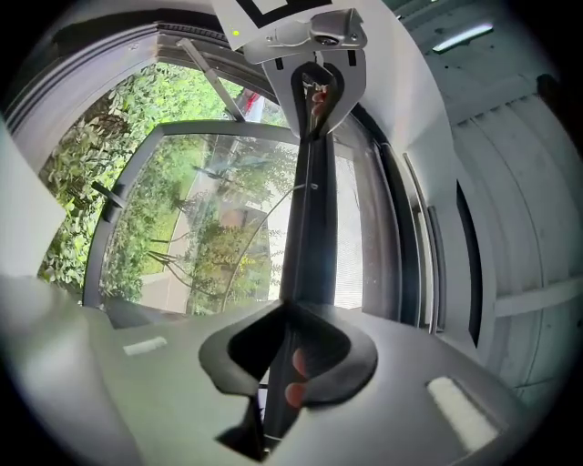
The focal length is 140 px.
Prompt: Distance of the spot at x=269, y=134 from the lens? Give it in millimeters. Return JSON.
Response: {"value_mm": 393}

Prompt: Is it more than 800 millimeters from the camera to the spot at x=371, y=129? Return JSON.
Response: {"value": false}

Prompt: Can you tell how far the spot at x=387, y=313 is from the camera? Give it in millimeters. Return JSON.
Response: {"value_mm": 241}

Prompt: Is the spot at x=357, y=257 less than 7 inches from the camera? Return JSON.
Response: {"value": false}

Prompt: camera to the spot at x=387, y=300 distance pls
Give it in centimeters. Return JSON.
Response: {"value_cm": 25.1}

